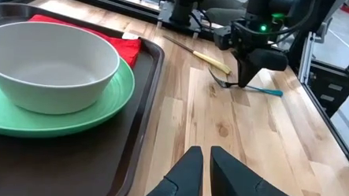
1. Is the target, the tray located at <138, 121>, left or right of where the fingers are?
left
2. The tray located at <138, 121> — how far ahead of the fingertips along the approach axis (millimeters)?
255
